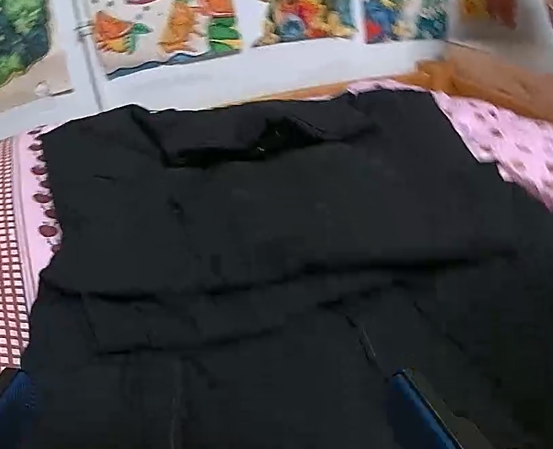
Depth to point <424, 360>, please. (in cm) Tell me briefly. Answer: Estimated at 25.0 centimeters.
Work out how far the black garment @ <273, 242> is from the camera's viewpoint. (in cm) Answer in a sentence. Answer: Its depth is about 30.3 centimeters.
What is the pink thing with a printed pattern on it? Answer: A patterned bed sheet
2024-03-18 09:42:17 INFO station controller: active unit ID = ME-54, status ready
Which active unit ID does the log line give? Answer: The active unit ID is ME-54.
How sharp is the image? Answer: Somewhat soft and blurry
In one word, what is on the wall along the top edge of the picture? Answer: Pictures
